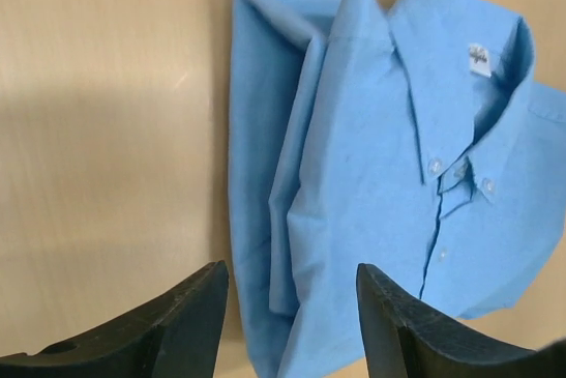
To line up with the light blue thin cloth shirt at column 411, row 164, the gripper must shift right.
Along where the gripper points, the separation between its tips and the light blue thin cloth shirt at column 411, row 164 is 102 mm.
